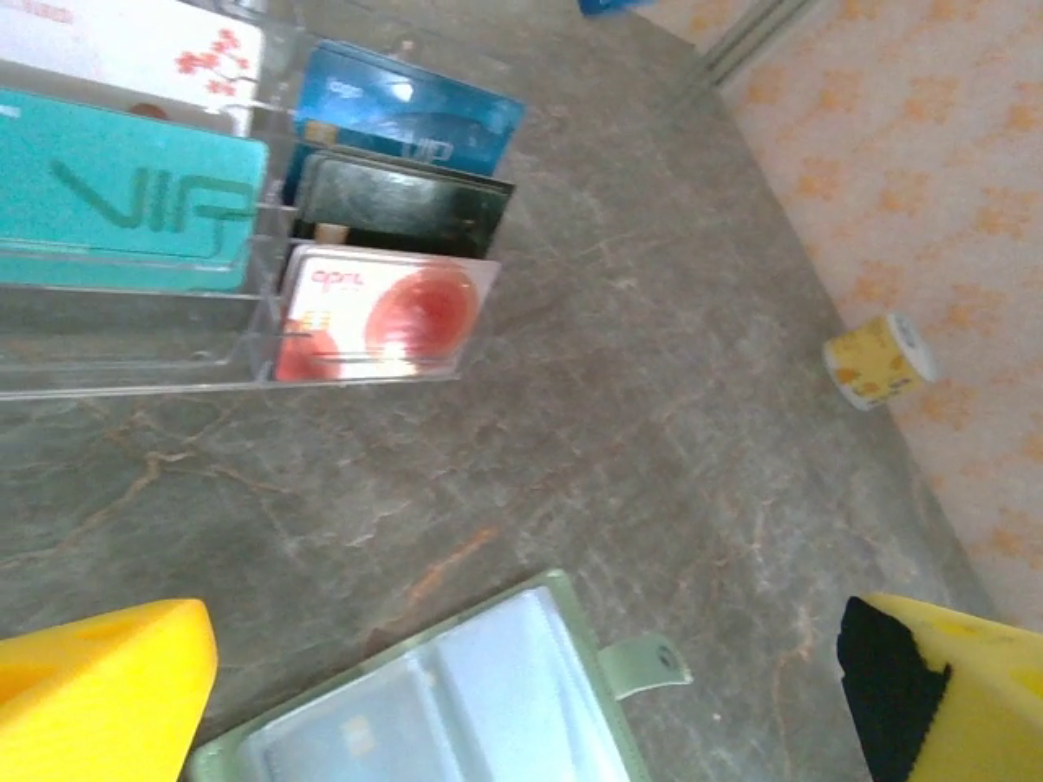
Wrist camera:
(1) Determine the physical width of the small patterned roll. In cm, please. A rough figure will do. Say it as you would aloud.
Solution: nine centimetres
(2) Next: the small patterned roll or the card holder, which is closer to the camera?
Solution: the card holder
